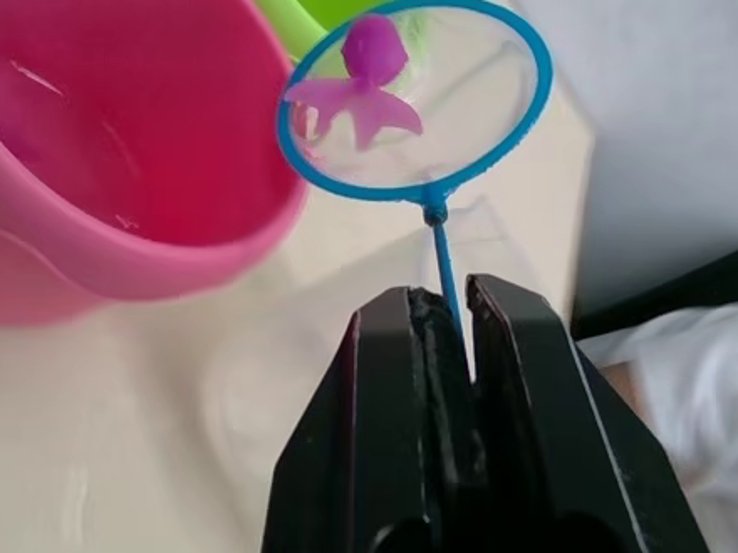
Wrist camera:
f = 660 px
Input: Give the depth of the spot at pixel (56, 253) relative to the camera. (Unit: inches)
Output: I'd estimate 6.0 in.
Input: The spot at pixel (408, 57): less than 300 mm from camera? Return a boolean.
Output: true
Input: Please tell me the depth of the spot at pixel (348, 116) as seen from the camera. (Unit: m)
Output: 0.182 m or so.
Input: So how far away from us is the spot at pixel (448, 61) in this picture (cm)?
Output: 18.4 cm or so.
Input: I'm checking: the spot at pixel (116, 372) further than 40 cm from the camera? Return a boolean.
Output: false
